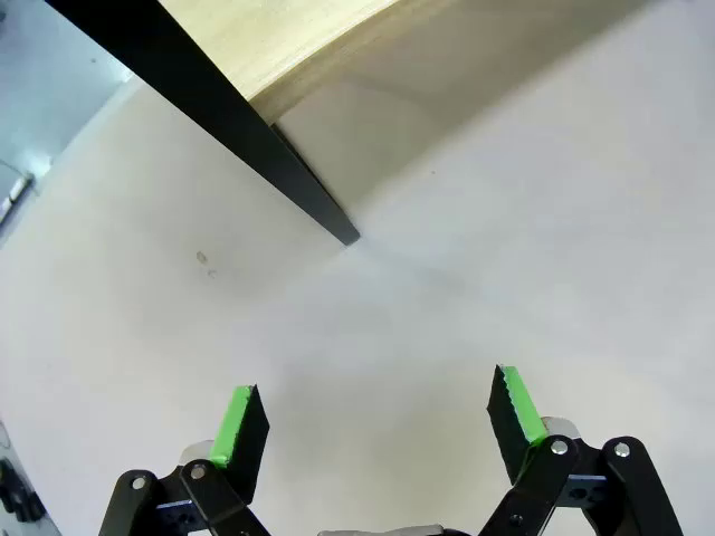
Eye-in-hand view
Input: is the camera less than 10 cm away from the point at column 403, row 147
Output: no
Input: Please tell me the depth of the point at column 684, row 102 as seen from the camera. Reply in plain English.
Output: It's roughly 22.8 cm from the lens.
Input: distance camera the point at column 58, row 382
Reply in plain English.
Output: Its depth is about 26.1 cm.
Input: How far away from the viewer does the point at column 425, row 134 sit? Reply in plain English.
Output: It's roughly 24.7 cm from the lens.
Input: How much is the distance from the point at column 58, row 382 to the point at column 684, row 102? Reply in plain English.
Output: Straight line: 56.4 cm.
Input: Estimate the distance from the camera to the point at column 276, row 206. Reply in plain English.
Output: 25.4 cm, roughly.
